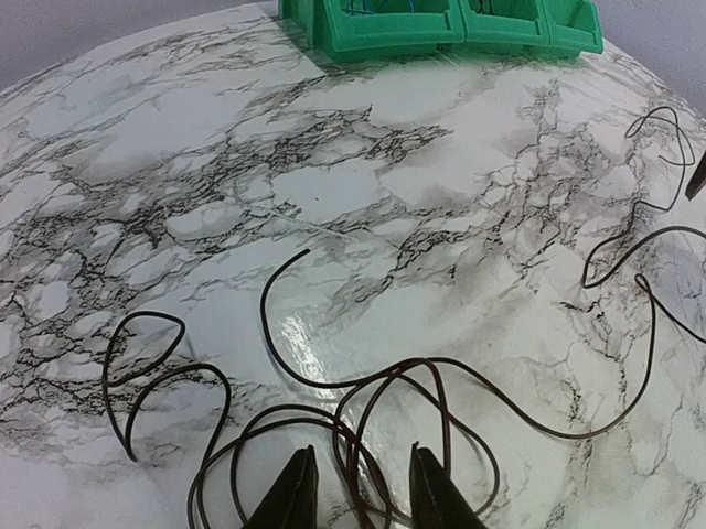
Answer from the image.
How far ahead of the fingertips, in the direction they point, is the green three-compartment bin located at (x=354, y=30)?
22.3 centimeters
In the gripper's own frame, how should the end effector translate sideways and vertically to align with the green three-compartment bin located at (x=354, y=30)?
left: 0.6 centimeters, then up: 15.1 centimeters
